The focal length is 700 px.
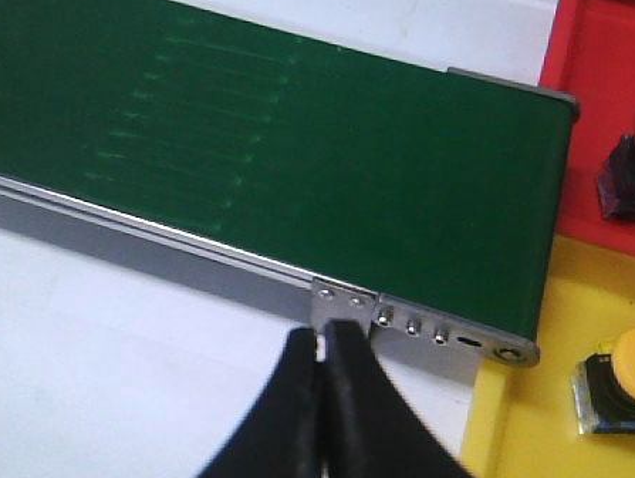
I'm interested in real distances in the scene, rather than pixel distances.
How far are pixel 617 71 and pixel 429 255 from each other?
24.8cm

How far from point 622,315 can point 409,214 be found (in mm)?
149

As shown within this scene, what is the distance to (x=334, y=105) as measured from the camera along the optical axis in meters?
0.40

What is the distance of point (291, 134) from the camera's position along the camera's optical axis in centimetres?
38.6

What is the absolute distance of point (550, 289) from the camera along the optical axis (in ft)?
1.37

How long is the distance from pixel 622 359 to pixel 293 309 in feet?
0.58

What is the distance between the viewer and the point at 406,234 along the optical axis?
0.36 metres

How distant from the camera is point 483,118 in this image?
0.39 m

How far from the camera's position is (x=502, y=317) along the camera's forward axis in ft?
1.11

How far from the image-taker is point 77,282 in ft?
1.38

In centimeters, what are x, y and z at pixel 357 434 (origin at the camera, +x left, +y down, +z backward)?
(-0.5, 2.2, -8.2)

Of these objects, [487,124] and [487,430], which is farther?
[487,124]

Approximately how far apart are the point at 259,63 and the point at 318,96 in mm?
43

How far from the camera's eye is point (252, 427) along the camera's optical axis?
8.4 cm

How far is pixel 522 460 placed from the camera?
14.78 inches

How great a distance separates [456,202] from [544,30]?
221 millimetres

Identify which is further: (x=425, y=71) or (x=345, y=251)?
(x=425, y=71)

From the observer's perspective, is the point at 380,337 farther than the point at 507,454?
Yes

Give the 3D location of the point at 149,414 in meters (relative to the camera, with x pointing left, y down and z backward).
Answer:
(0.089, 0.093, -0.383)

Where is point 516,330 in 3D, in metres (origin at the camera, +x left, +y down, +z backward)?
(-0.094, 0.043, -0.335)
